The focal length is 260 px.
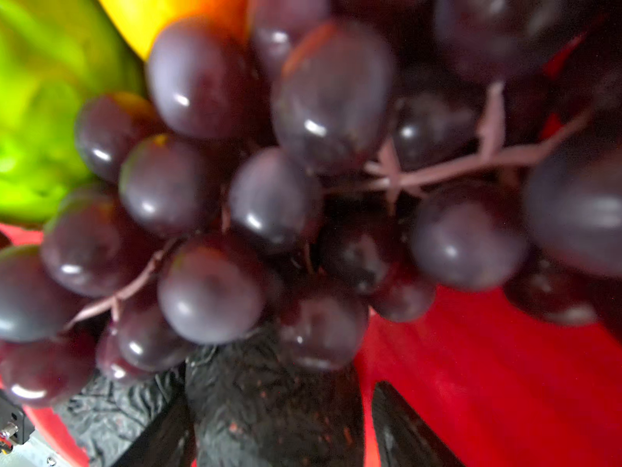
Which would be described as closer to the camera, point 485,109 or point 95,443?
point 485,109

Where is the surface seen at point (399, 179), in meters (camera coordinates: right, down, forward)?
(0.018, -0.010, 0.058)

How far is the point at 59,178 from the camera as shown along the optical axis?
5.5cm

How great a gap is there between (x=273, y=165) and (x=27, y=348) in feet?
0.229

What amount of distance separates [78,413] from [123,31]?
10.2 centimetres

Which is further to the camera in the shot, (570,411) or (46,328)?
(570,411)

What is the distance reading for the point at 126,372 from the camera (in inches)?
2.24

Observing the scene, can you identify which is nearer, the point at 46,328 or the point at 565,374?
the point at 46,328

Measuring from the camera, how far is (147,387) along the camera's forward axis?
3.04 inches

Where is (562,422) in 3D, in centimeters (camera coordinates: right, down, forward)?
(6.9, 4.8, 7.6)

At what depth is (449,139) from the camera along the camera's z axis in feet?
0.177

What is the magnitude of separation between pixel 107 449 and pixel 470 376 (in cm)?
12.1

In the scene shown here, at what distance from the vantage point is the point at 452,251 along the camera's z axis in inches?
2.10

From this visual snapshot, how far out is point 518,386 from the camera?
0.084 metres

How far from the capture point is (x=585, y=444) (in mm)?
72

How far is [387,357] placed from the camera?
10.4cm

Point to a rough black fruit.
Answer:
[271,404]
